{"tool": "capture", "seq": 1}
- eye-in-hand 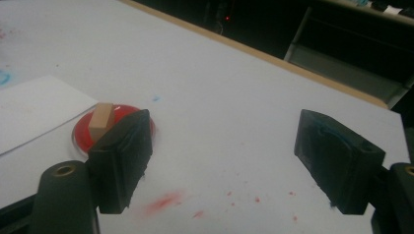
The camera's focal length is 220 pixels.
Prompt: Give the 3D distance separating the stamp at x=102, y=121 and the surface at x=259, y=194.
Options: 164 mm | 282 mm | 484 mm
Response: 164 mm

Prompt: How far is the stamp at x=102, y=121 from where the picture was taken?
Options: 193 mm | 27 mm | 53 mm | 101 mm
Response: 193 mm

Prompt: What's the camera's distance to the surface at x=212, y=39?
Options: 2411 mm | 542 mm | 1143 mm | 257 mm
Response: 542 mm

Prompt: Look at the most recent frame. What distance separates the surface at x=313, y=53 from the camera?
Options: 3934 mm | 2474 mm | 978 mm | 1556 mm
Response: 1556 mm

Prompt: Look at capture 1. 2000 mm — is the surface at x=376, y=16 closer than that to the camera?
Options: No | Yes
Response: Yes

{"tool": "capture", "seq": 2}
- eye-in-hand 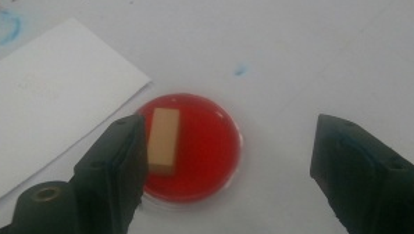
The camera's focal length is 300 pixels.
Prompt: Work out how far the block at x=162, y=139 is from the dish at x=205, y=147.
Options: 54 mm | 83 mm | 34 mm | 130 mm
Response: 34 mm

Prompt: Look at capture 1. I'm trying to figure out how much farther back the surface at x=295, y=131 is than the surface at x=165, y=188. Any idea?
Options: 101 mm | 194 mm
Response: 101 mm

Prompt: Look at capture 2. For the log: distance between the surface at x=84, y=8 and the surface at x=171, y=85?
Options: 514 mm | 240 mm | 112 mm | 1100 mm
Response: 112 mm

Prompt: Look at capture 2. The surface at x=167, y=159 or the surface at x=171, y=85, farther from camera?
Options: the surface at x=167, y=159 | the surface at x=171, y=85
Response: the surface at x=171, y=85

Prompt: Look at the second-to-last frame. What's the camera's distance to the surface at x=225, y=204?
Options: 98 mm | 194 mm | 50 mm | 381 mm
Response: 194 mm

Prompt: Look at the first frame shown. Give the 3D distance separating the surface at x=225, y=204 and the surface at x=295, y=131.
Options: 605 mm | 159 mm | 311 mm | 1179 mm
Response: 159 mm

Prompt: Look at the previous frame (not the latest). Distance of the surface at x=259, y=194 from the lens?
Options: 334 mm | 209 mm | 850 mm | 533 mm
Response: 209 mm

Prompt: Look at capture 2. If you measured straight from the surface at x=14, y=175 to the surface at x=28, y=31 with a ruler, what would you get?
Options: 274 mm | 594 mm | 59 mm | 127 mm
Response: 127 mm

